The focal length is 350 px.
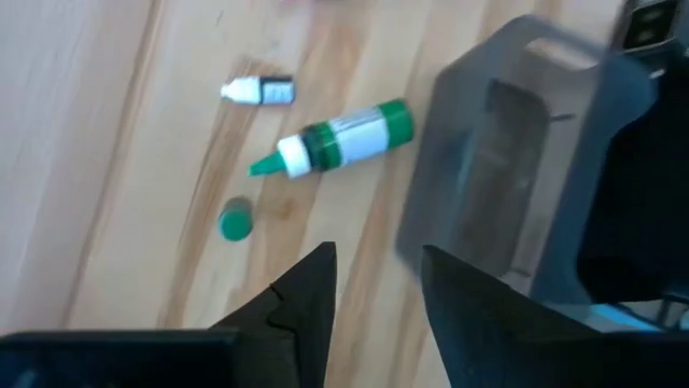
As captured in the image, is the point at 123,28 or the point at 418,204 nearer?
the point at 123,28

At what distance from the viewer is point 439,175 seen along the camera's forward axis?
300 mm

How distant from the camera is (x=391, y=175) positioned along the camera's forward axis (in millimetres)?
287

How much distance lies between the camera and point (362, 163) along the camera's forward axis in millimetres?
279

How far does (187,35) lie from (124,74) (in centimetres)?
4.9

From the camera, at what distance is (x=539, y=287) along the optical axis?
33.9 centimetres

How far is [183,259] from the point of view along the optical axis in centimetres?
25.3

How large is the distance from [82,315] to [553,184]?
1.331 ft

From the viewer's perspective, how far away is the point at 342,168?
27.5 centimetres

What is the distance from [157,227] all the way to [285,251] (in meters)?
0.09

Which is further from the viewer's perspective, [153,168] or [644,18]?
[644,18]

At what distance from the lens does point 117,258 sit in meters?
0.24

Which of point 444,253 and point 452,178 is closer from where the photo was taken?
point 444,253

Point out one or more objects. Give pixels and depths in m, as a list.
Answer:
- green-capped bottle [335, 138]: 0.237 m
- loose green cap [234, 220]: 0.215 m
- tiny white bottle [259, 91]: 0.236 m

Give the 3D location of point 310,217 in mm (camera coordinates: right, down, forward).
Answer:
(-29, 15, 274)

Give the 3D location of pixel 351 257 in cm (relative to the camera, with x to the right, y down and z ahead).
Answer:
(0.3, 4.9, 28.8)

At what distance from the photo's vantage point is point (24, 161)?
0.716 feet

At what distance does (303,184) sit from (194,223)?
0.274ft
